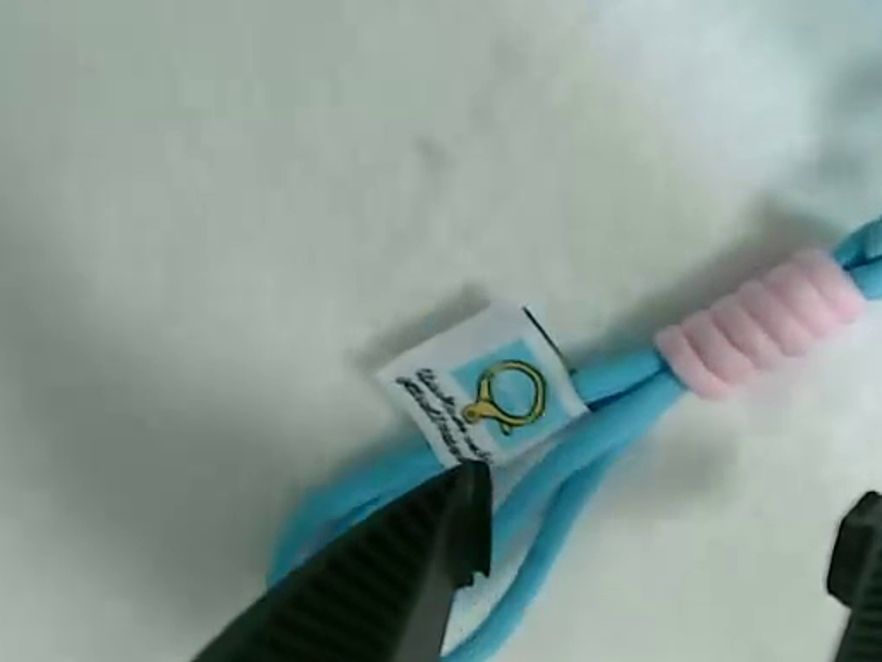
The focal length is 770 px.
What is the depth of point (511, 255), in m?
0.145
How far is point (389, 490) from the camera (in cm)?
16.1
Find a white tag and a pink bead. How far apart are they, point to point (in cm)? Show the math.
White tag: at (483, 389), depth ≈ 15.4 cm
Pink bead: at (759, 322), depth ≈ 14.1 cm
Gap across the image ≈ 5.2 cm
Depth gap = 15.4 - 14.1 = 1.3 cm
Straight-line distance = √(gap across the image² + depth gap²) = √(5.2² + 1.3²) = 5.4 cm
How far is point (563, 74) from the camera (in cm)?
13.4
